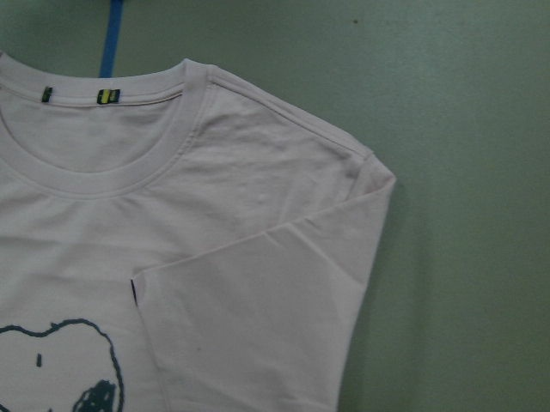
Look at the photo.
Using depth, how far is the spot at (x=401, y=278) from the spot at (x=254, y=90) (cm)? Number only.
16.8
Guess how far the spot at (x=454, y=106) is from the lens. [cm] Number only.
27.9
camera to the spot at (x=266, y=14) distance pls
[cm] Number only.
30.2
